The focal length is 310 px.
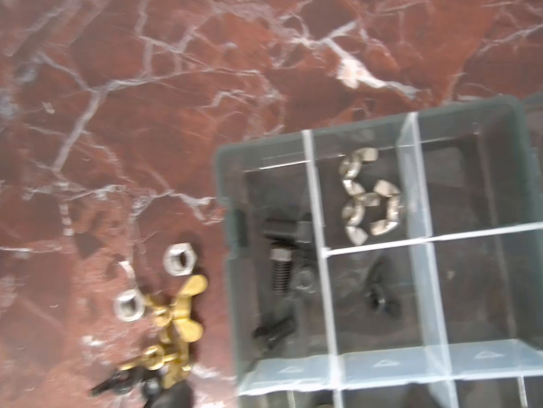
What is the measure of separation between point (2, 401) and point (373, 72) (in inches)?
16.42

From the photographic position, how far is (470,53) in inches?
9.41

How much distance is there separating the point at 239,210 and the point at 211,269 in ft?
0.194

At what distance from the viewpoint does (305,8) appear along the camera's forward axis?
272mm

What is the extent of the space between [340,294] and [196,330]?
0.118 metres

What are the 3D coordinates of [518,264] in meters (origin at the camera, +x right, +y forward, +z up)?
(0.172, 0.207, -0.040)

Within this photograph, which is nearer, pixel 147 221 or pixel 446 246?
pixel 446 246

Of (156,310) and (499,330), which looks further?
(156,310)

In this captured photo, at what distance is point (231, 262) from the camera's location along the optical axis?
0.702 feet

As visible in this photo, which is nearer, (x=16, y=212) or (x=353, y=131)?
(x=353, y=131)

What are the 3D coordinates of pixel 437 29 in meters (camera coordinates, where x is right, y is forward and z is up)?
(0.132, 0.247, 0.128)

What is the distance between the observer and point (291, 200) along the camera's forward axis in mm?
256

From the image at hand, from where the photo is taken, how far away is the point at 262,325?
25.0 cm

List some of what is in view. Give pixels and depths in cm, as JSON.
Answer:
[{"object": "screws", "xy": [278, 250], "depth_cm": 23.0}]

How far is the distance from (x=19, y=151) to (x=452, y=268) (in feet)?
1.287

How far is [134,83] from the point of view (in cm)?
29.9

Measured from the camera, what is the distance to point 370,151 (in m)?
0.239

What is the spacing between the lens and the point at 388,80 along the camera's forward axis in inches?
9.87
